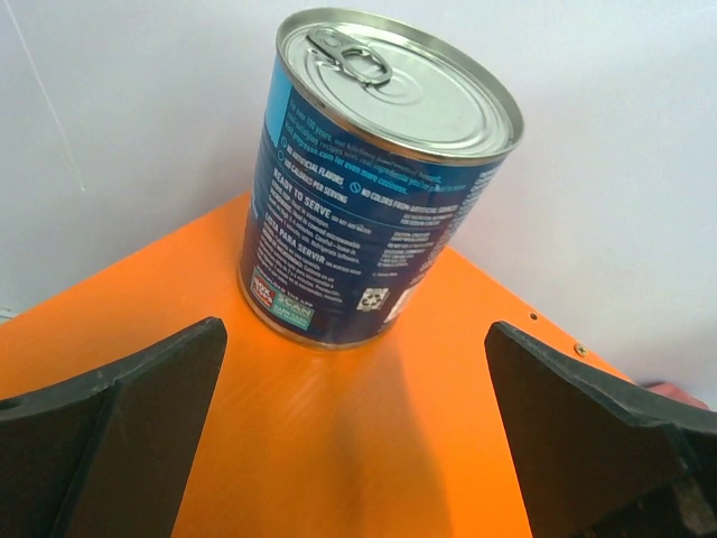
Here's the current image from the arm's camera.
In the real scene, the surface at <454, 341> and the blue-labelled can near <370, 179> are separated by 124 millimeters, point to point.
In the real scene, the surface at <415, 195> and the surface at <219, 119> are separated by 220 millimeters, point to point.
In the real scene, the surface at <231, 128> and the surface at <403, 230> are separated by 212 millimeters, point to point.
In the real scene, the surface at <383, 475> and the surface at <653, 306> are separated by 410 millimeters, point to point.
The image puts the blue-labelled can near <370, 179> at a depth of 126 millimeters.
